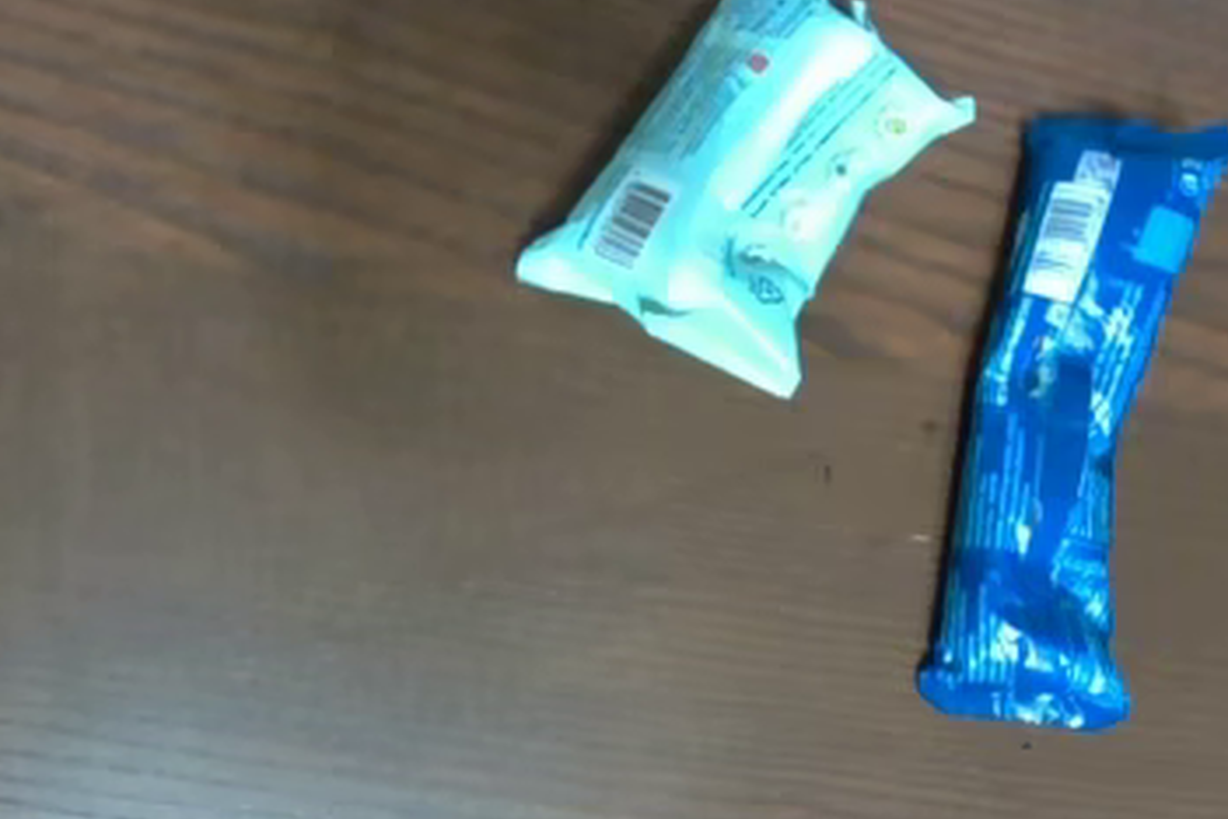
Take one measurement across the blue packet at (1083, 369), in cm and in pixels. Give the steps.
Actual size ≈ 18.7 cm
Edge pixels: (1018, 719), (1130, 124)
Apparent size = √((1130 - 1018)² + (719 - 124)²) = 605 px
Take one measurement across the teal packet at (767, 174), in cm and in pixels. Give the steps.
Actual size ≈ 10.4 cm
Edge pixels: (652, 330), (874, 32)
Apparent size = √((874 - 652)² + (330 - 32)²) = 372 px
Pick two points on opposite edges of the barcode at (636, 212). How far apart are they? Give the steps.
Actual size ≈ 2.4 cm
Edge pixels: (610, 261), (652, 184)
Apparent size = √((652 - 610)² + (261 - 184)²) = 88 px
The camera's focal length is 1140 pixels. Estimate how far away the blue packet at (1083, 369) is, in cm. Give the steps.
Distance = focal length · actual size / apparent size = 1140 · 18.7 / 605 = 35.2 cm
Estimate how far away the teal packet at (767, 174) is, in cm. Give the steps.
Distance = focal length · actual size / apparent size = 1140 · 10.4 / 372 = 31.9 cm
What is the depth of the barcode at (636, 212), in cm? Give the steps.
Distance = focal length · actual size / apparent size = 1140 · 2.4 / 88 = 31.1 cm
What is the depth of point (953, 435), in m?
0.363
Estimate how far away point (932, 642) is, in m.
0.361
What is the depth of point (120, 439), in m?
0.311
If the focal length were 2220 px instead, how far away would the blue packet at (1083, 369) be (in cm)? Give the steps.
Distance = focal length · actual size / apparent size = 2220 · 18.7 / 605 = 68.6 cm
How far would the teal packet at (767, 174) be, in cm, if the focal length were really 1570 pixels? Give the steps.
Distance = focal length · actual size / apparent size = 1570 · 10.4 / 372 = 43.9 cm
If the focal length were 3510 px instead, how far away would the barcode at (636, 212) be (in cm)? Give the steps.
Distance = focal length · actual size / apparent size = 3510 · 2.4 / 88 = 95.7 cm
